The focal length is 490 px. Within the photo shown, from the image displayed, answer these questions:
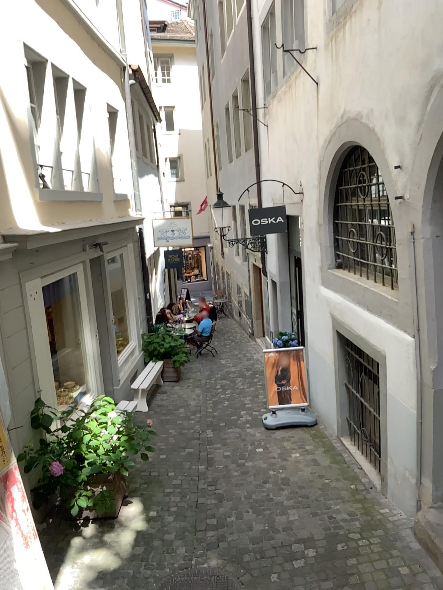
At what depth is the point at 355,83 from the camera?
4609mm

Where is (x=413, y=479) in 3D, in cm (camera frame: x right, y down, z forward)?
(169, 165, 438)

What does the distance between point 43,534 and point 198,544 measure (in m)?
1.46

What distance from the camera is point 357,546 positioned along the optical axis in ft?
13.7

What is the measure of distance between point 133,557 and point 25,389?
186 cm

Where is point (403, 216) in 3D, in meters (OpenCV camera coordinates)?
(1.46, -0.62, 3.98)

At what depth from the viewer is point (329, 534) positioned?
438cm

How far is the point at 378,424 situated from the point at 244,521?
5.28 ft

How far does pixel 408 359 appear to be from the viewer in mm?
4262

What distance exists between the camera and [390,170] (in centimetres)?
403

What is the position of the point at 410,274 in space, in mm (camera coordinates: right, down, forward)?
(1558, -157, 4090)

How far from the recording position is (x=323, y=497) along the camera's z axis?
498 centimetres

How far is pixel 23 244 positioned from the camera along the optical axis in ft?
15.8

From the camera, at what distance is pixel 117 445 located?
4918 millimetres

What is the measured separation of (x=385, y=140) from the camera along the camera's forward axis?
13.4 ft

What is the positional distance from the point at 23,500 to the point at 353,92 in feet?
14.1
